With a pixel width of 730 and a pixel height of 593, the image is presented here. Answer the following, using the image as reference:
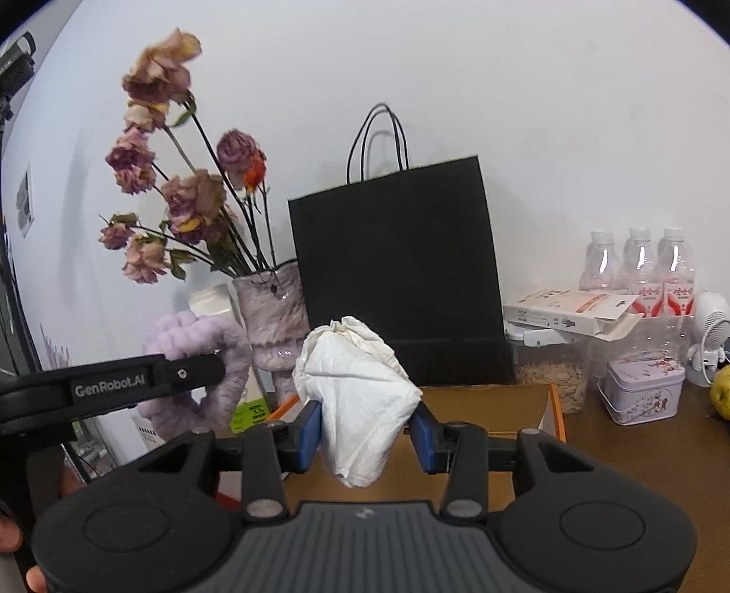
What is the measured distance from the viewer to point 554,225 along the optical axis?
40.2cm

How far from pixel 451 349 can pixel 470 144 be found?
0.933 ft

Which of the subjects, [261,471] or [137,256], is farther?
[137,256]

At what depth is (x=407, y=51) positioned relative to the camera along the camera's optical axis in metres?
0.376

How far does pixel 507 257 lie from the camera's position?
443 mm

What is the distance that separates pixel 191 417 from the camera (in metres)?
0.182

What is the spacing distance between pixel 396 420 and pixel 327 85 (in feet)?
1.740

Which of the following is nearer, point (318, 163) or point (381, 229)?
point (381, 229)

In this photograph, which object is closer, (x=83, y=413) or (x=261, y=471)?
(x=261, y=471)

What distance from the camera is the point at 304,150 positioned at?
490 millimetres

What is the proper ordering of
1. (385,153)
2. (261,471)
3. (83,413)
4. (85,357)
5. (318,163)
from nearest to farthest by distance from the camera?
(261,471) → (83,413) → (385,153) → (318,163) → (85,357)

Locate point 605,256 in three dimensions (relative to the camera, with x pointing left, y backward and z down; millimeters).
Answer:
(-322, -366, -98)

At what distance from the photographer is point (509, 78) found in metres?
0.344

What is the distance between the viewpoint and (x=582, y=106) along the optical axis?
12.62 inches

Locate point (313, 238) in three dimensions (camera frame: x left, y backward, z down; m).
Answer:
(0.067, -0.421, -0.117)

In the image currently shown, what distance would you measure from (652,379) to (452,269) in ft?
0.930

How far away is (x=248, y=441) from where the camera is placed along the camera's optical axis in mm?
85

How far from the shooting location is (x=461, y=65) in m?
0.360

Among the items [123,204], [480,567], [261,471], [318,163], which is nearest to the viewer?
[480,567]

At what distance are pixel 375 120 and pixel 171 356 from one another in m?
0.438

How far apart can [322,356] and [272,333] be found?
337mm

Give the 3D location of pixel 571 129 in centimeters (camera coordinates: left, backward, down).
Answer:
(-28.2, -34.1, -27.4)

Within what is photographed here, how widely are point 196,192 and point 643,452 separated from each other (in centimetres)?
60.3
